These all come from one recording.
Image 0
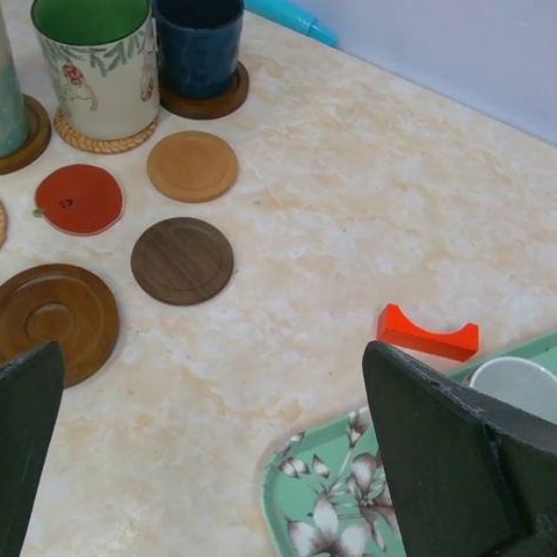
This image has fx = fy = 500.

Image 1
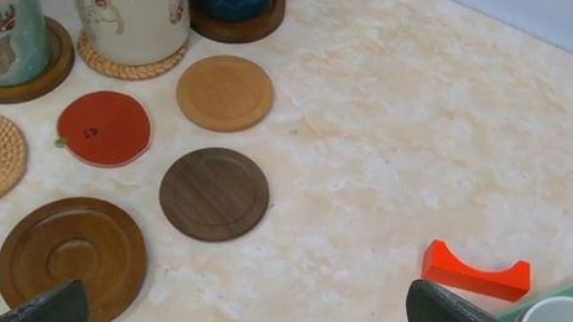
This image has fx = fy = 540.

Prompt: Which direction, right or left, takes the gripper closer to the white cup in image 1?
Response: right

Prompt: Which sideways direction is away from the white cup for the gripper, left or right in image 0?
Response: left

